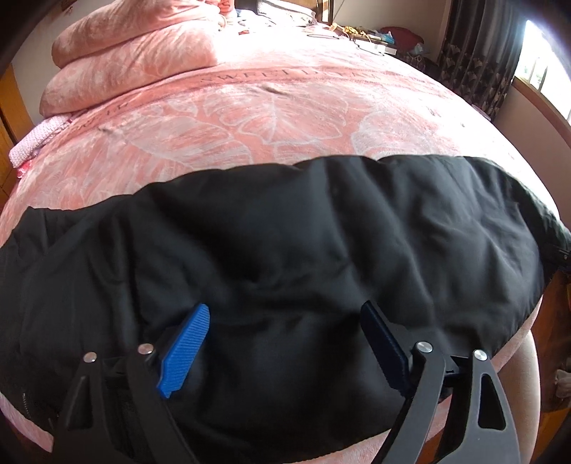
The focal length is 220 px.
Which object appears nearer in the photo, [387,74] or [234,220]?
[234,220]

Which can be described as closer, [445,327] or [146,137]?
[445,327]

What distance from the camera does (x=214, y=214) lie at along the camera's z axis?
4.78 inches

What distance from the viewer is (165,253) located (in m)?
0.12

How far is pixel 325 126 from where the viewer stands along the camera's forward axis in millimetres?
243

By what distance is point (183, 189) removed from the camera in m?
0.13

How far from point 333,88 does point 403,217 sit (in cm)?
30.5

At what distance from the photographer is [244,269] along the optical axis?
0.12 m

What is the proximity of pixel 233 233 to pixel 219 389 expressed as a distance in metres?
0.09

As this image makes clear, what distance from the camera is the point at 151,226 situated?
0.12 m

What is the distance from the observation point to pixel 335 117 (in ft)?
0.84

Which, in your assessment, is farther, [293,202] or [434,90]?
[434,90]

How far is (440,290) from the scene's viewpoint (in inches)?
4.54

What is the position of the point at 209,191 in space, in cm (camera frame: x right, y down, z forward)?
(-4.7, -3.2, 12.7)

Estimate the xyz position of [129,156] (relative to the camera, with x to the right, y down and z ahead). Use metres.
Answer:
(-0.198, -0.109, 0.210)

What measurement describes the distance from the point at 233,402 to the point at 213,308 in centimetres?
5.3

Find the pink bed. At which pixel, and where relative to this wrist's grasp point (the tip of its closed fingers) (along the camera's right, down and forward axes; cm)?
[278,118], offset (-0.8, -19.3, 11.6)

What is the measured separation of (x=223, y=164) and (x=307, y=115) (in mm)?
141
